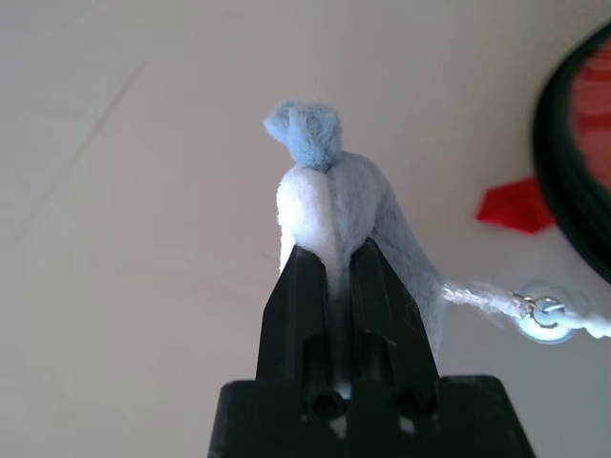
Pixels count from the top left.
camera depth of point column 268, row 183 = 241 mm
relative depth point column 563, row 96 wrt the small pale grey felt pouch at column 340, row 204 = 73 mm
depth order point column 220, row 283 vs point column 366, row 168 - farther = Point column 220, row 283
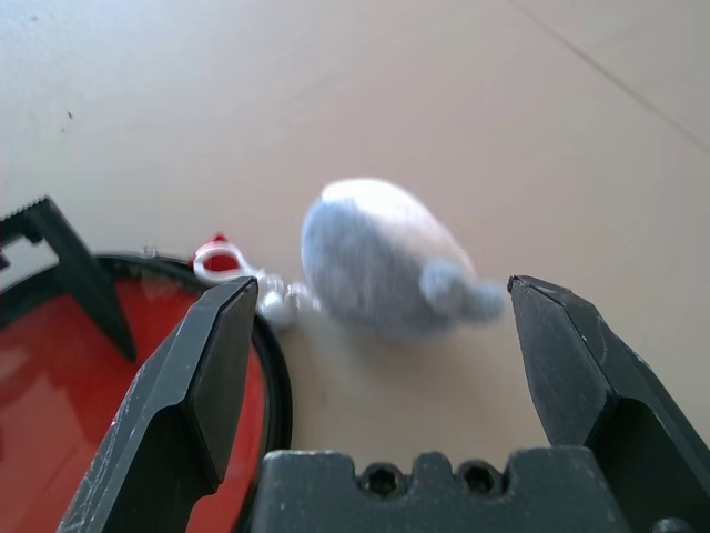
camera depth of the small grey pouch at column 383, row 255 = 170 mm
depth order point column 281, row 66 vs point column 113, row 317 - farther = Point column 281, row 66
